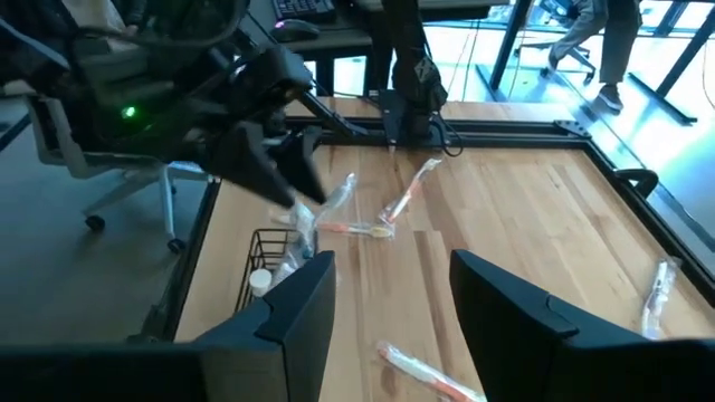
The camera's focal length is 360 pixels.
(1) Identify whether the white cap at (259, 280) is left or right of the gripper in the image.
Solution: Left.
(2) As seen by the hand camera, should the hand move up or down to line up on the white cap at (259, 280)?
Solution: Down.
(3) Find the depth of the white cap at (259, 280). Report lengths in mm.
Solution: Roughly 374 millimeters.
